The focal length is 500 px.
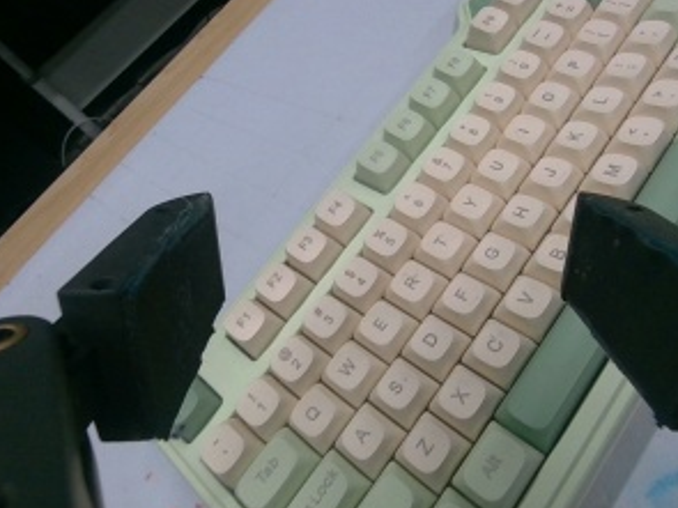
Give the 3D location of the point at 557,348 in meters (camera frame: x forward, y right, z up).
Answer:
(0.149, 0.068, -0.029)

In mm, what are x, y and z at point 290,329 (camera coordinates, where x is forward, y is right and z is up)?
(193, -18, -29)

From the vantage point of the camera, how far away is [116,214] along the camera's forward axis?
1.111ft

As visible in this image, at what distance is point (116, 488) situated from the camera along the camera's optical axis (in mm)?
224

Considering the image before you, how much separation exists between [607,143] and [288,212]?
0.158m

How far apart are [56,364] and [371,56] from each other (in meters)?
0.287

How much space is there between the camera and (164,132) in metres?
0.367

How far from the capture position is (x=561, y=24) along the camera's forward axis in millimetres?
212

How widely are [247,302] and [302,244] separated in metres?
0.031

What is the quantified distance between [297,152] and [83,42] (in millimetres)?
1493

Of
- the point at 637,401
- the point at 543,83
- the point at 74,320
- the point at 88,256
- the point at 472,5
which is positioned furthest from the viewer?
the point at 88,256

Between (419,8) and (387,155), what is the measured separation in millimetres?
163

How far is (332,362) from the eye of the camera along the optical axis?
0.175 m

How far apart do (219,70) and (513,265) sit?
298mm

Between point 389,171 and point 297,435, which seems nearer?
point 297,435

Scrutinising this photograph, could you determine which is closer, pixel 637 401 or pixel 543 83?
pixel 637 401

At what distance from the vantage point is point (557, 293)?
0.515ft

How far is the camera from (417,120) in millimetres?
211

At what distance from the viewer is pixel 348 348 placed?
0.175m

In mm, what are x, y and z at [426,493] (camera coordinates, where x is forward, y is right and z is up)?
(146, 26, -72)

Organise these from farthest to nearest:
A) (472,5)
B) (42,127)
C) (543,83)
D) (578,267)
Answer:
(42,127), (472,5), (543,83), (578,267)

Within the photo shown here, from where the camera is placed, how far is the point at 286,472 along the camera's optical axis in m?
0.161

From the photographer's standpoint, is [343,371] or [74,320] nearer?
[74,320]
